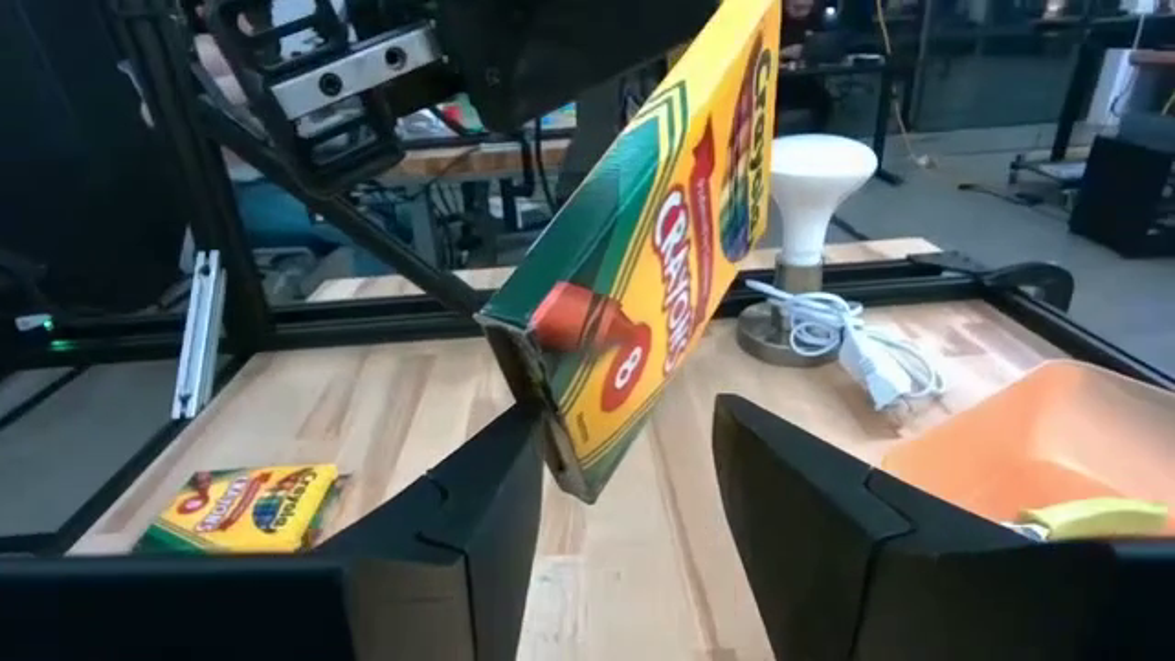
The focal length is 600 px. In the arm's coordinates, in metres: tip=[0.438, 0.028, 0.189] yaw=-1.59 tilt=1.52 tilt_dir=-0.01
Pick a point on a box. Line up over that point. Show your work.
Box: at (597, 313)
Spot straight below the gripper: (642, 425)
Gap right in the picture: about -0.006 m
Gap up in the picture: about -0.002 m
Picture right, in the arm's axes = (cos(yaw), sin(yaw)) = (cos(-1.59), sin(-1.59)) = (-0.019, -1.000)
Picture up, in the arm's axes = (-sin(yaw), cos(yaw)) = (1.000, -0.019)
Move = gap right * picture right + gap up * picture up = -0.006 * (-0.019, -1.000) + (-0.002) * (1.000, -0.019) = (-0.002, 0.006) m
Goal = tip + move = (0.438, 0.028) + (-0.002, 0.006) = (0.436, 0.034) m
Length of the move = sqrt((-0.002)^2 + 0.006^2) = 0.006 m
Lined up before moving (within 0.02 m)? 0.006 < 0.02, so yes
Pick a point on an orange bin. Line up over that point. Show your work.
Orange bin: at (1067, 439)
Spot straight below the gripper: (642, 425)
Gap right in the picture: about 0.267 m
Gap up in the picture: about 0.212 m (as if seen from straight overhead; perspective puts the point's pixel below the landing spot)
Picture right, in the arm's axes = (cos(yaw), sin(yaw)) = (cos(-1.59), sin(-1.59)) = (-0.019, -1.000)
Picture up, in the arm's axes = (-sin(yaw), cos(yaw)) = (1.000, -0.019)
Move = gap right * picture right + gap up * picture up = 0.267 * (-0.019, -1.000) + 0.212 * (1.000, -0.019) = (0.207, -0.271) m
Goal = tip + move = (0.438, 0.028) + (0.207, -0.271) = (0.645, -0.243) m
Length of the move = sqrt(0.207^2 + (-0.271)^2) = 0.341 m
Lined up before moving (within 0.02 m)? 0.341 >= 0.02, so no
